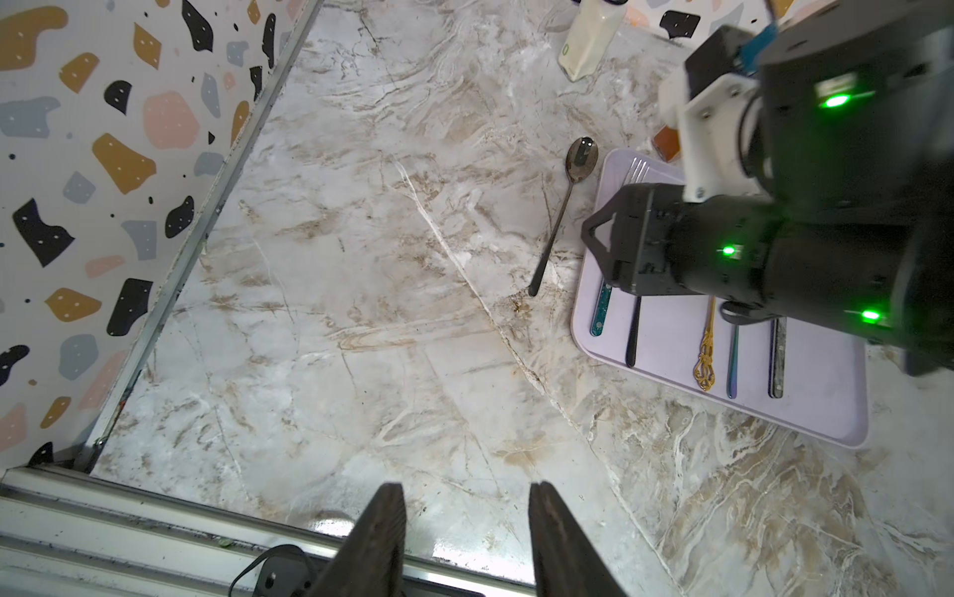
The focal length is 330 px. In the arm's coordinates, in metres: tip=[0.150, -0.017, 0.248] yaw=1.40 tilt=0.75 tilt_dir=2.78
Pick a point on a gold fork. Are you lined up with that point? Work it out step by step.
Gold fork: at (703, 374)
Spot straight below the gripper: (428, 434)
Gap right in the image: about 0.312 m
Gap up in the image: about 0.058 m
Image right, in the arm's axes = (cos(yaw), sin(yaw)) = (cos(1.40), sin(1.40)) = (0.170, 0.985)
Image up, in the arm's axes = (-sin(yaw), cos(yaw)) = (-0.985, 0.170)
Move = gap right * image right + gap up * image up = 0.312 * (0.170, 0.985) + 0.058 * (-0.985, 0.170) = (-0.004, 0.317) m
New position = tip + move = (0.150, -0.017) + (-0.004, 0.317) = (0.146, 0.300) m
Distance to move = sqrt((-0.004)^2 + 0.317^2) = 0.317 m
Lined up (within 0.02 m)? 0.317 >= 0.02, so no
